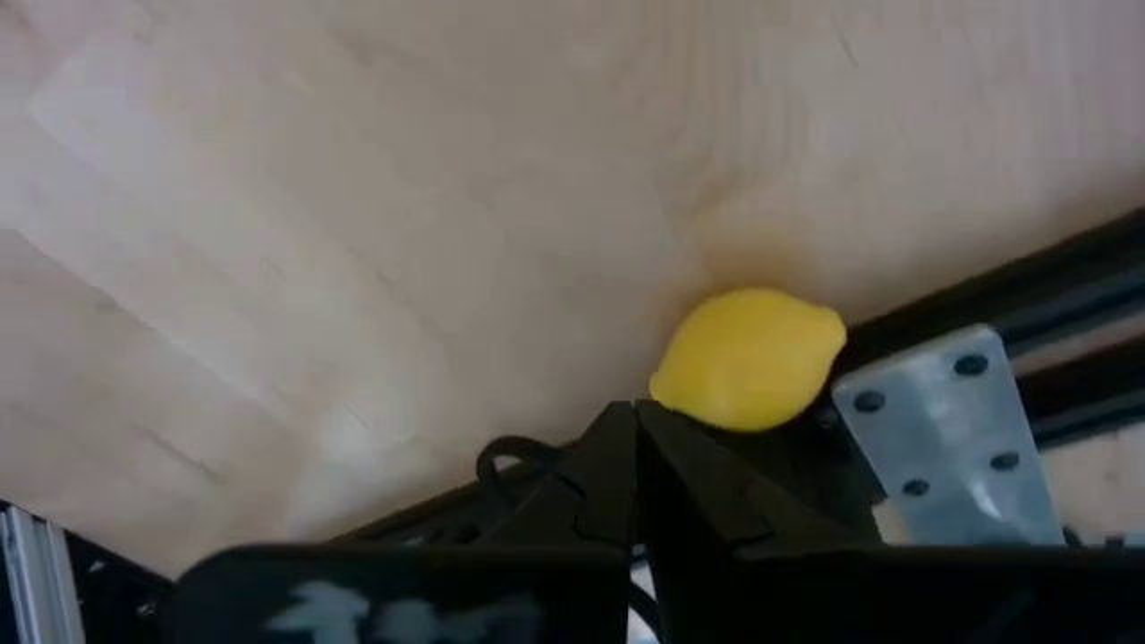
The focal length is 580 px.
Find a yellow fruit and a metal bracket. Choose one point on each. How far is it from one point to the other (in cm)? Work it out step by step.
Yellow fruit: at (757, 342), depth ≈ 17.9 cm
Metal bracket: at (927, 403), depth ≈ 18.6 cm
Offset across the image ≈ 6.1 cm
Depth offset = 18.6 - 17.9 = 0.7 cm
Total distance = √(offset across the image² + depth offset²) = √(6.1² + 0.7²) = 6.1 cm
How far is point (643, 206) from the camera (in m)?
0.179
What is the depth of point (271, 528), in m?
0.306
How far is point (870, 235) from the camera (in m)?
0.180
